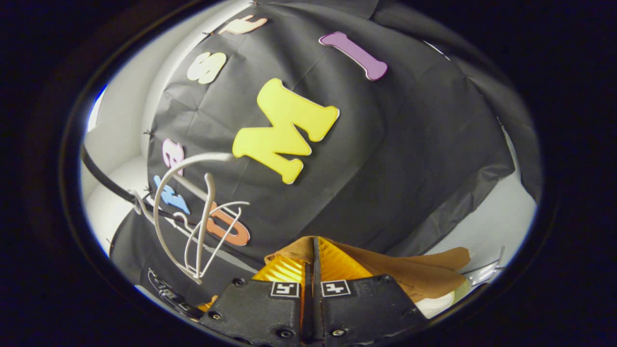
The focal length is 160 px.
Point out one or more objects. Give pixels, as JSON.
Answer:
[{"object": "garment", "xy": [409, 274]}, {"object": "rail", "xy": [103, 180]}]

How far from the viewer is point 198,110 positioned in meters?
0.475

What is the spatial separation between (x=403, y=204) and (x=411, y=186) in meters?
0.106

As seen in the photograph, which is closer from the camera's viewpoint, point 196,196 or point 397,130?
point 397,130

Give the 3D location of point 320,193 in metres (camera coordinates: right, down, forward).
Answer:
(0.040, 0.071, 0.579)

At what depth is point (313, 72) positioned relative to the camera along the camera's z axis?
15.90 inches

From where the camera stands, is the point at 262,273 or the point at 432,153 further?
the point at 432,153

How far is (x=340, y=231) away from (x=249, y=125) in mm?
621

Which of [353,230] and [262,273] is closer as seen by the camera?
[262,273]

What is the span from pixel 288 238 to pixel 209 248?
0.599m

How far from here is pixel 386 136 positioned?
0.484m

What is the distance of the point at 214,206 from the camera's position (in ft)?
2.080

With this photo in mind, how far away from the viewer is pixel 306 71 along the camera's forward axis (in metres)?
0.403

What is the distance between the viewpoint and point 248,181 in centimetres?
57.4

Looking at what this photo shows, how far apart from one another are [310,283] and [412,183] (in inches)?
26.10

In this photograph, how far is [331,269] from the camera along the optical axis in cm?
8.5

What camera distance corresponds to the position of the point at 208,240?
762mm

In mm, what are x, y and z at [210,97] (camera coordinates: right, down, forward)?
(-411, -373, 453)
